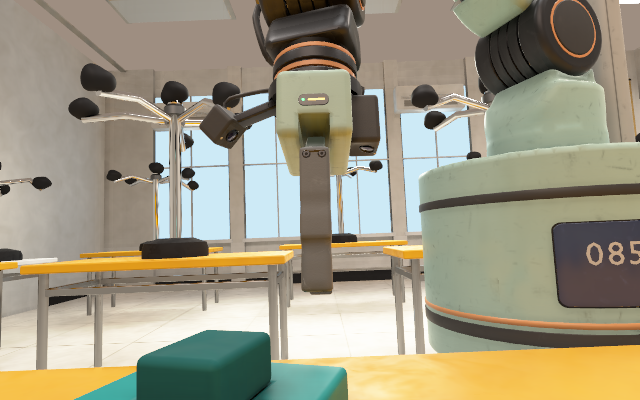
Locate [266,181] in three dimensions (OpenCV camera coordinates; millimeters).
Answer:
(-987, -341, 7282)

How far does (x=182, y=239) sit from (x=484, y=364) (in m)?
2.34

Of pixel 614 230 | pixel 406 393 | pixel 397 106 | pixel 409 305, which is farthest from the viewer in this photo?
pixel 397 106

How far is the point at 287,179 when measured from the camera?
7285 millimetres

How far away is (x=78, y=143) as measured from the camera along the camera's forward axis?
21.365 feet

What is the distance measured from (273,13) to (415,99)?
2216 millimetres

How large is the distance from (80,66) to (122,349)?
549.9 centimetres

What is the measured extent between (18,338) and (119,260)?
7.579 ft

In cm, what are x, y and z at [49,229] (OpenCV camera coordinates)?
(-392.8, 42.8, 573.1)

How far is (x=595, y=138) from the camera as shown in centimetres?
49.4

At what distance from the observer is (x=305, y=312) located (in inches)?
172.25

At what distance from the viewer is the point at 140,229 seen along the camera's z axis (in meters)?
7.17

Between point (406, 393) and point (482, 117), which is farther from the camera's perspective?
point (482, 117)

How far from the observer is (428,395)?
0.23 meters

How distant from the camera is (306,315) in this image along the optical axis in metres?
4.21

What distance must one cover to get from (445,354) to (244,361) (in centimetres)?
19.2

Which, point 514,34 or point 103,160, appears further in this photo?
point 103,160

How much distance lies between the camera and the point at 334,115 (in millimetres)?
244

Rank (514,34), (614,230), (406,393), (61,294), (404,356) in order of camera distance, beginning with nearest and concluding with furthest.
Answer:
1. (406,393)
2. (404,356)
3. (614,230)
4. (514,34)
5. (61,294)

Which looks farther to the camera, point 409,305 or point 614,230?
point 409,305

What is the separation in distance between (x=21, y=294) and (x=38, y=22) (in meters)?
3.82

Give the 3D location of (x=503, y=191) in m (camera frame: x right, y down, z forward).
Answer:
(0.214, -0.010, 0.461)

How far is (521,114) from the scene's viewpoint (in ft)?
1.71
